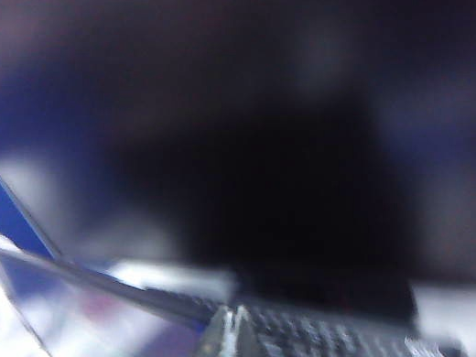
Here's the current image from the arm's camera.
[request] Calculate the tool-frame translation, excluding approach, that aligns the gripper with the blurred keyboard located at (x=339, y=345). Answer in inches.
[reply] 2.8 in right; 11.5 in down
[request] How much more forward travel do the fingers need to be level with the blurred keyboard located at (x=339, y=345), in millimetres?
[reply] Approx. 186 mm
